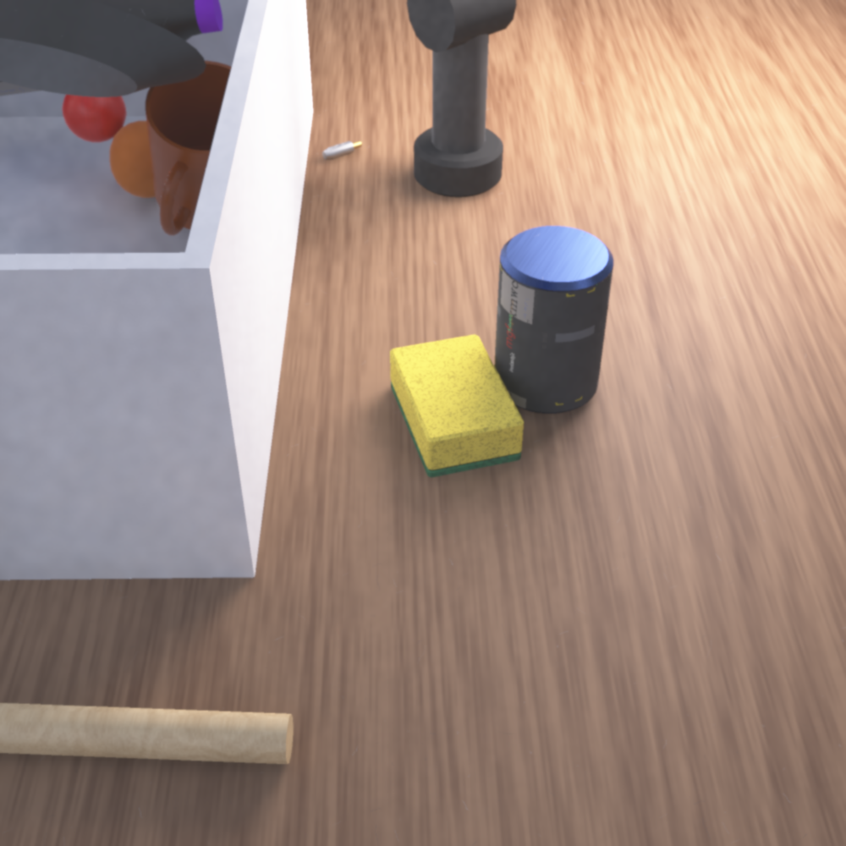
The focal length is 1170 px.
From where the camera sits, does the point at x=492, y=67 lie nearer than the ball located at x=94, y=117?
=> no
Which has the larger distance to the camera, the plug located at x=341, y=150 or the sponge located at x=455, y=405?
=> The plug is the farther one.
Between the point at x=610, y=384 and the point at x=110, y=246, what's closest to the camera?
=> Looks like the point at x=610, y=384.
Quick one: the can located at x=552, y=317 nearer the lens than the point at x=131, y=403?
=> no
i need the depth for the point at x=293, y=569
=> The depth is 27.5 in.
Say the depth of the point at x=63, y=525.
=> Close to 26.1 in.
Estimate the distance that separates the can located at x=552, y=317 and the ball located at x=94, y=117.
=> approx 18.1 in
